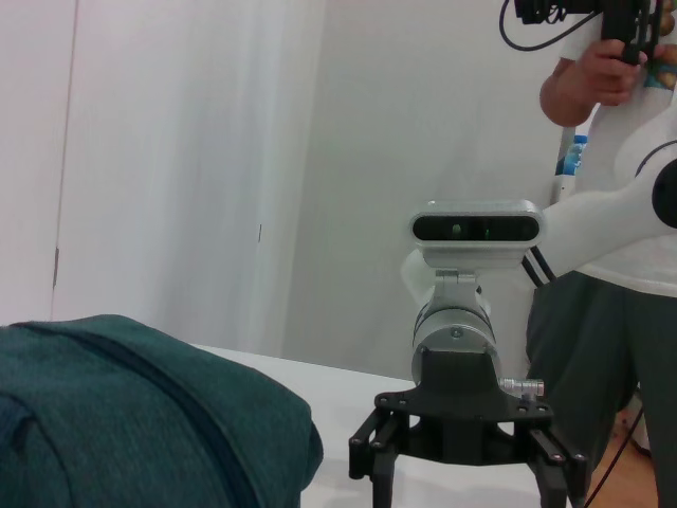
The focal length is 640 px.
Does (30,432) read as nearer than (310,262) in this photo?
Yes

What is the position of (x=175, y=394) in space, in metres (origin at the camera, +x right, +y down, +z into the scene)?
(-0.059, 0.052, 0.244)

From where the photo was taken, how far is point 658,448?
39.47 inches

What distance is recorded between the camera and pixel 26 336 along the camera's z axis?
11.85 inches

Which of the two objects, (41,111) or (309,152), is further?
(309,152)

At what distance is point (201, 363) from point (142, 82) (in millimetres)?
675

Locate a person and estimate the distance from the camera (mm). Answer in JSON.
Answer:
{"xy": [615, 265], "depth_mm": 956}

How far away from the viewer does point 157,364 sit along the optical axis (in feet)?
0.873

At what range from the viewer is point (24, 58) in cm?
63.0

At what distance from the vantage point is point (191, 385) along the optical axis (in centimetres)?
25.3

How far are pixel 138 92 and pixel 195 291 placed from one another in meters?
0.403

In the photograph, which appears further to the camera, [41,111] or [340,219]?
[340,219]

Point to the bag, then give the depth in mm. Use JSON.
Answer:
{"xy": [139, 422], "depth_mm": 225}

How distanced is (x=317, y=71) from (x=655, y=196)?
4.749ft

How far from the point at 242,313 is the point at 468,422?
1136mm

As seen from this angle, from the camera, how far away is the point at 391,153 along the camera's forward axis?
186.7 centimetres

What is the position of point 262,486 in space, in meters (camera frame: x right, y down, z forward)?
(-0.025, 0.082, 0.231)

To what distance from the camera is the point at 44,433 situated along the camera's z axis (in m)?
0.210

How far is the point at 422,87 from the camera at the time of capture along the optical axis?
6.073 ft
